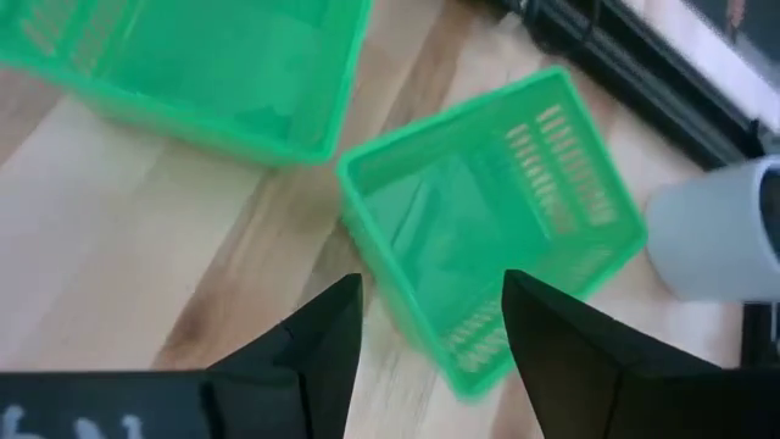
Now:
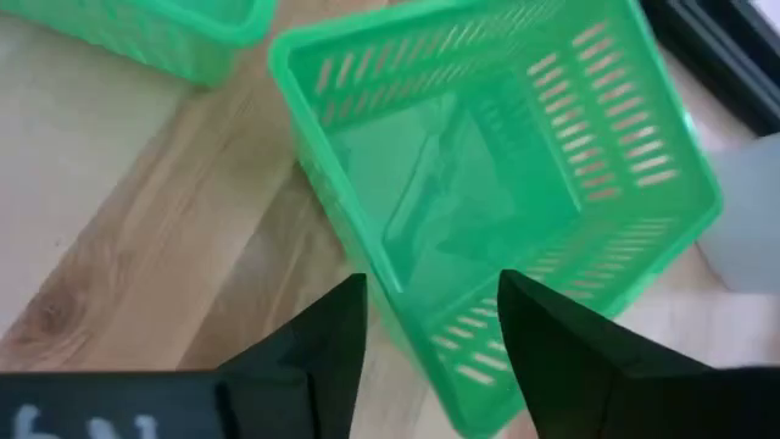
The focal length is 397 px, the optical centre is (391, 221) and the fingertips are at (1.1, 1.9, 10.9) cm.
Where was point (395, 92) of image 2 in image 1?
[410, 163]
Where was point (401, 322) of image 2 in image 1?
[416, 327]
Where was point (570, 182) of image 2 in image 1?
[541, 219]
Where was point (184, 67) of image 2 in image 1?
[267, 160]
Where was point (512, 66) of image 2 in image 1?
[495, 130]
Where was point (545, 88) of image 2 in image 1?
[519, 148]
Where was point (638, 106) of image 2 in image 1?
[586, 166]
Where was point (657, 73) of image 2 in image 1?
[597, 144]
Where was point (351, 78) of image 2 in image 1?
[382, 164]
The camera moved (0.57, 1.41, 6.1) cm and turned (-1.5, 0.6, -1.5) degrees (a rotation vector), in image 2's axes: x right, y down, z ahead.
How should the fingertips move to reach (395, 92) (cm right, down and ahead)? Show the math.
Same point in image 1: (410, 163)
Lens distortion: small
Corrected for the turn = (410, 163) rotated by (1.5, -0.6, 1.5) degrees = (408, 153)
Parallax in y = 153 - 92 = 61 px
Pixels from centre = 153 - 221 = -68 px
Depth = (focal length · move down - pixels from centre · move ahead) / parallax = (397 · 1.41 - (-68) · 6.1) / 61 = (559.77 - (-414.8)) / 61 = 974.57 / 61 = 16.0 cm
Right of the camera = (x - centre x) · depth / focal length = (395 - 391) · 16.0 / 397 = 0.2 cm
Down from the camera = (y - centre y) · depth / focal length = (92 - 221) · 16.0 / 397 = -5.2 cm
Offset = (right, down, depth) - fingertips = (0.2, -5.2, 16.0) - (1.1, 1.9, 10.9) = (-0.9, -7.1, 5.1) cm
If I closed now, would that point be between the fingertips? no
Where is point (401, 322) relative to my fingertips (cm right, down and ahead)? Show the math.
Same point in image 1: (416, 327)
Lens distortion: small
Corrected for the turn = (416, 327) rotated by (1.5, -0.6, 1.5) degrees = (409, 316)
Parallax in x = 409 - 401 = 8 px, too small to triangulate
Estimated depth ≈ 10.7 cm
Right of the camera = (x - centre x) · depth / focal length = (401 - 391) · 10.7 / 397 = 0.3 cm
Down from the camera = (y - centre y) · depth / focal length = (322 - 221) · 10.7 / 397 = 2.7 cm
Offset = (right, down, depth) - fingertips = (0.3, 2.7, 10.7) - (1.1, 1.9, 10.9) = (-0.8, 0.8, -0.2) cm
If I closed now, would that point be between the fingertips? yes
